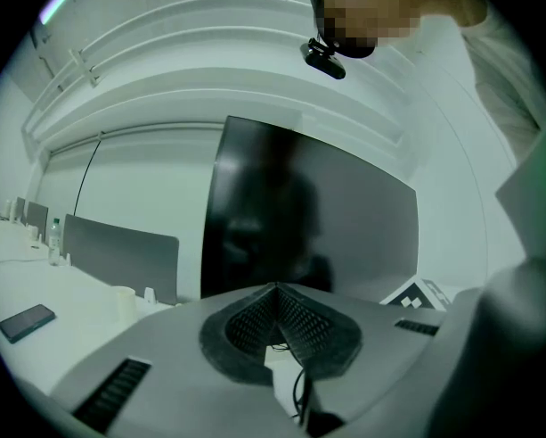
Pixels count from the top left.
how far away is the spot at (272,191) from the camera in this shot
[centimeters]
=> 19.1
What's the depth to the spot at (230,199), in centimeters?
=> 17.5
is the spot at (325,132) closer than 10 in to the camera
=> no
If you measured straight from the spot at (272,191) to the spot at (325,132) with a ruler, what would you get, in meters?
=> 0.781
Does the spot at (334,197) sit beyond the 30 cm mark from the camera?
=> no
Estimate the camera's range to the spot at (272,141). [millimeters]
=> 197
